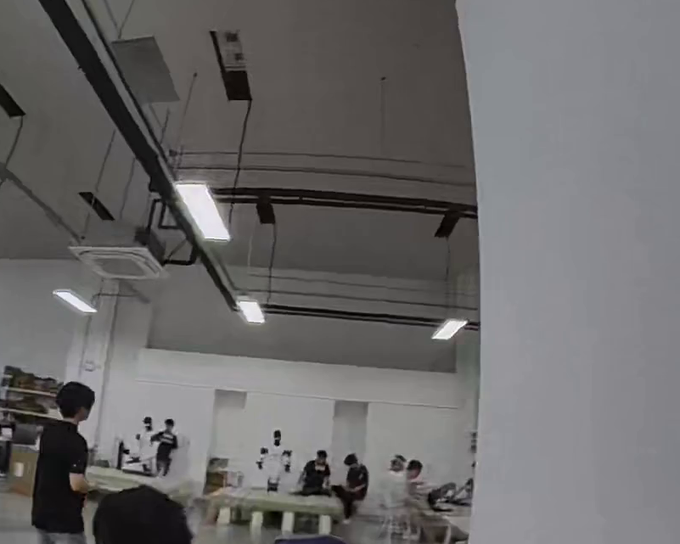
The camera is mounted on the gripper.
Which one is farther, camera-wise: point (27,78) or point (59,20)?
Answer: Point (27,78)
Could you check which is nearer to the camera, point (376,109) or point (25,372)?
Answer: Point (376,109)
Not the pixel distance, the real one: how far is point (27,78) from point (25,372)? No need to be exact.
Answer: 19 feet
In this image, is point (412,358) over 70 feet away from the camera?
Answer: No
